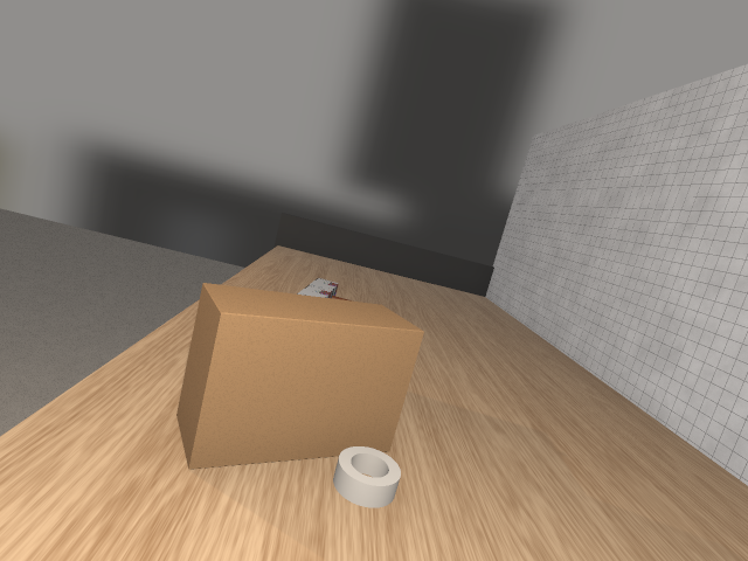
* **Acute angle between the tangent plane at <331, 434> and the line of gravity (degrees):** 0°
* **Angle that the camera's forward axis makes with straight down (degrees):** 81°
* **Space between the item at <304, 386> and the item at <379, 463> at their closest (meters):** 0.014 m
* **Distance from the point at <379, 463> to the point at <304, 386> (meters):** 0.094 m
